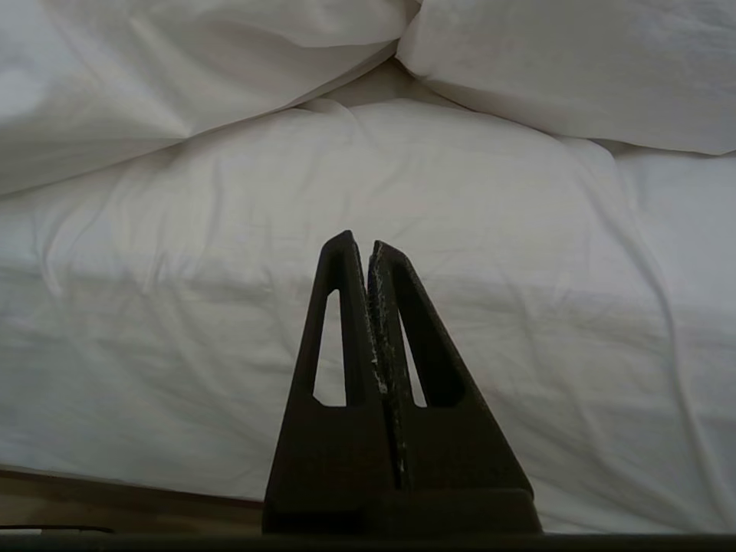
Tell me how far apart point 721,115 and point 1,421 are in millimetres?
556

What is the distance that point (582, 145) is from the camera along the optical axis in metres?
0.34

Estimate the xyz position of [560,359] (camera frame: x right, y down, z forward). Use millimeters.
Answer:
(108, 47, 288)

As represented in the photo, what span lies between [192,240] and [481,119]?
210 mm

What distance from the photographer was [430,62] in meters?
0.32

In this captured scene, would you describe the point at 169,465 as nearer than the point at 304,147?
No

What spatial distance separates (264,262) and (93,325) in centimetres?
12.4

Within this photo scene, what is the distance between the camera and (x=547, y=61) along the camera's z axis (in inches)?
11.67

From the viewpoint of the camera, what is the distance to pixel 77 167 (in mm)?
283

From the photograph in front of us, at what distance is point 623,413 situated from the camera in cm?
29.6

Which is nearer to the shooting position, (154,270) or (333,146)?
(154,270)

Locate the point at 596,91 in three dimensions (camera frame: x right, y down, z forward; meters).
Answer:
(0.138, -0.112, 0.312)

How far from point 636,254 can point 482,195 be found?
90 millimetres

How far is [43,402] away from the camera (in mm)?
352

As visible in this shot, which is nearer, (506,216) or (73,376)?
(506,216)

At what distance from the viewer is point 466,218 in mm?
288

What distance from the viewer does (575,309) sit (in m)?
0.28

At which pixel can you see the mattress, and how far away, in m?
(144, 345), 0.306 m
